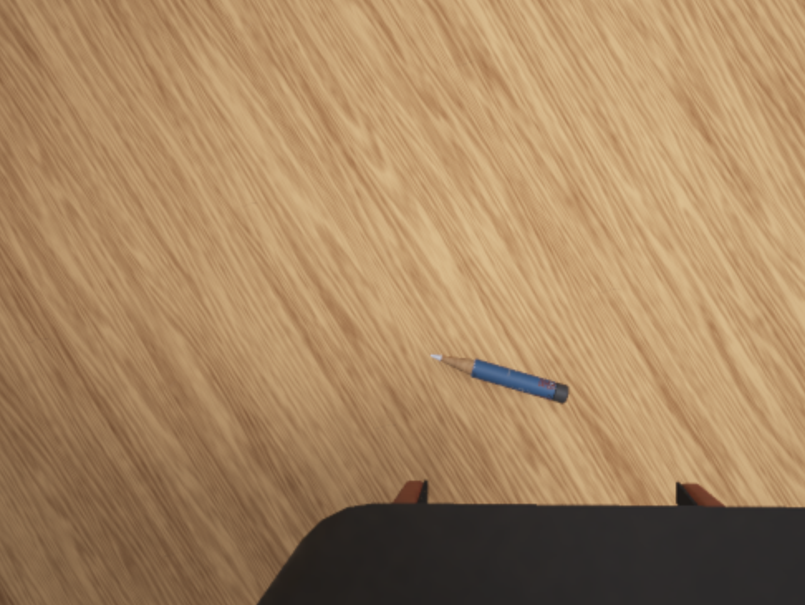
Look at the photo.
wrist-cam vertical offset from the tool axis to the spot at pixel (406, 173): 118 millimeters up
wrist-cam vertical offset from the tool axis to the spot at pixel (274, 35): 209 millimeters up
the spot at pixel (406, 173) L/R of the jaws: left
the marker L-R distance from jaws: 7 millimeters left
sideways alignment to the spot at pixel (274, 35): 162 millimeters left
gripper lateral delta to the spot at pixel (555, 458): 23 millimeters right
